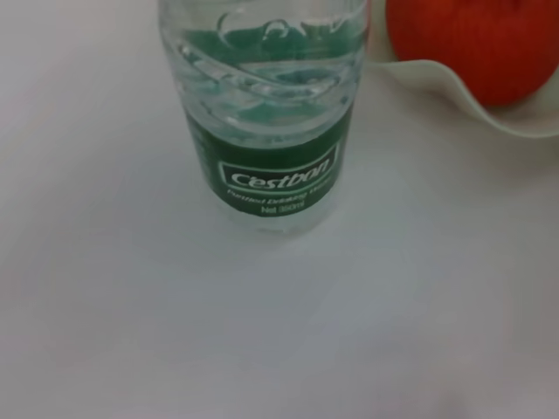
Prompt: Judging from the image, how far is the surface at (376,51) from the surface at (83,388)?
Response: about 20.3 cm

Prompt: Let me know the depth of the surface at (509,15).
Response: about 21.2 cm

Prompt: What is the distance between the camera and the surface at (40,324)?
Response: about 21.7 cm

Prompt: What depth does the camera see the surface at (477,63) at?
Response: about 21.8 cm

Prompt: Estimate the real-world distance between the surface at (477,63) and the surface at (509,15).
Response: about 2.1 cm

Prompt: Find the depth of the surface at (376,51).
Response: about 26.8 cm

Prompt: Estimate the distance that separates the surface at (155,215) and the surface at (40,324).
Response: about 6.4 cm

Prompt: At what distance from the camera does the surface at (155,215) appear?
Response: about 23.7 cm

